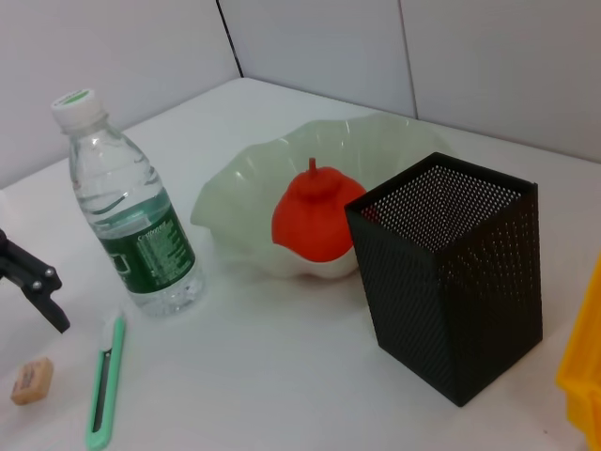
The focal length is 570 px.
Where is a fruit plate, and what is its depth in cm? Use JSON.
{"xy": [377, 146], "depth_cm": 52.6}
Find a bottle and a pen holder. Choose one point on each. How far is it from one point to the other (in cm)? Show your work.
Bottle: at (124, 202), depth ≈ 39.9 cm
Pen holder: at (445, 234), depth ≈ 36.4 cm
Difference in the image plane ≈ 21.7 cm
Depth difference = 39.9 − 36.4 = 3.5 cm
Straight-line distance = √(difference in the image plane² + depth difference²) = √(21.7² + 3.5²) = 22.0 cm
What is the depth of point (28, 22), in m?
0.74
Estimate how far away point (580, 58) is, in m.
0.44
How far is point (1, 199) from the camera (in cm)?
74.8
